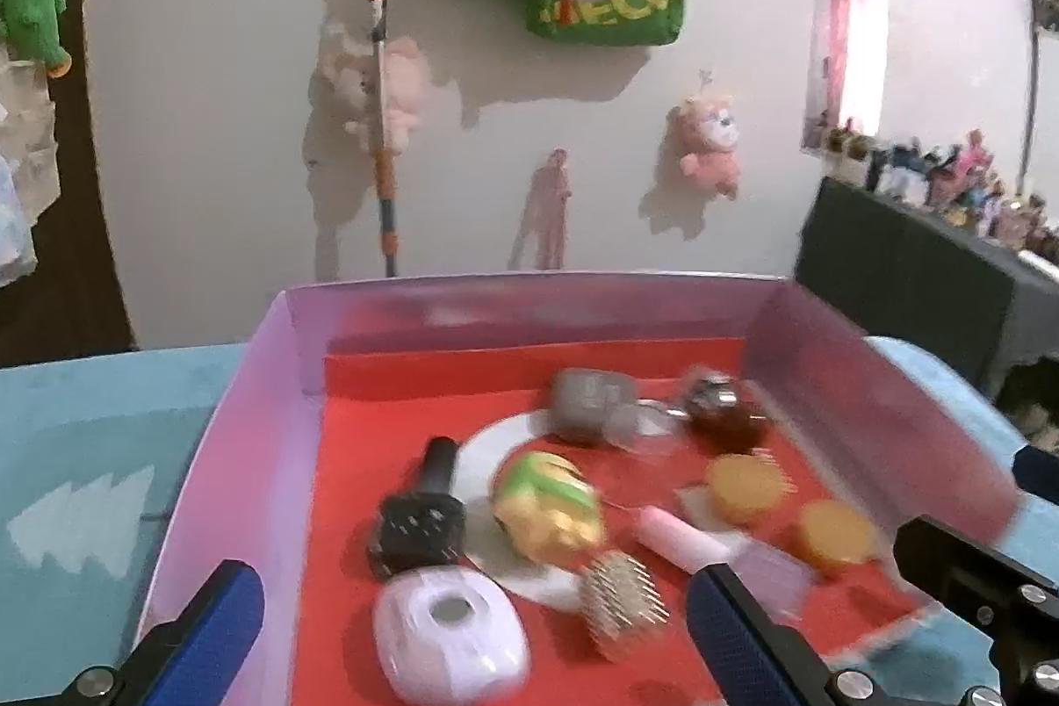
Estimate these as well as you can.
Looking at the green-and-yellow toy near (546,507), how wide is it?
1: 57mm
2: 92mm
3: 149mm
4: 36mm
Answer: 4: 36mm
Estimate how far from the lens the green-and-yellow toy near (546,507) is.
1: 107mm
2: 350mm
3: 194mm
4: 59mm
Answer: 3: 194mm
